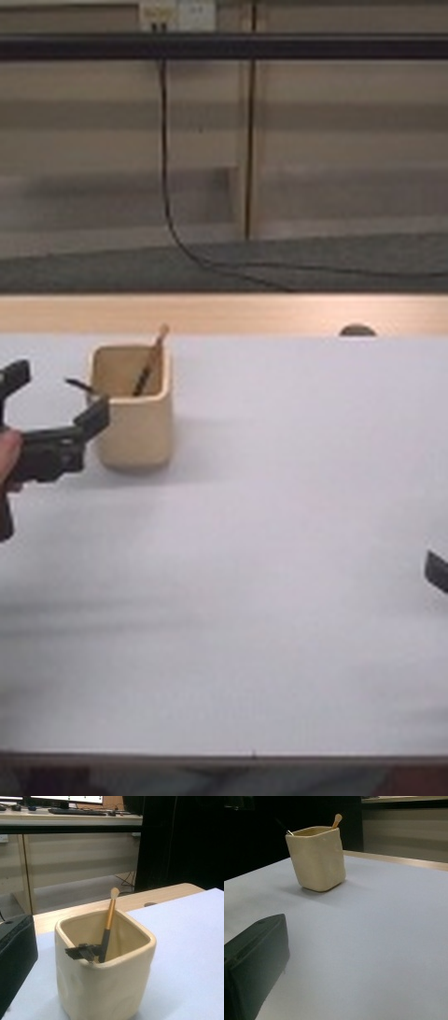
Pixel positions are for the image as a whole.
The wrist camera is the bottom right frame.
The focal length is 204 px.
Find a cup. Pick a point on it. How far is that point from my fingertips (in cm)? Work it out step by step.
Where the fingertips would meet: pixel (382, 919), depth ≈ 11.2 cm
Cup: pixel (315, 857), depth ≈ 35.9 cm
Ahead = object depth - fingertip depth = 35.9 - 11.2 = 24.7 cm
Right of the fingertips ≈ -9.8 cm
Down from the fingertips ≈ -9.6 cm
Straight-line distance = √(ahead² + right² + down²) = √(24.7² + (-9.8)² + (-9.6)²) = 28.3 cm
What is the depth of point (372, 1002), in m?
0.190
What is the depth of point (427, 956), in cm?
23.1
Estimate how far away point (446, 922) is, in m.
0.282
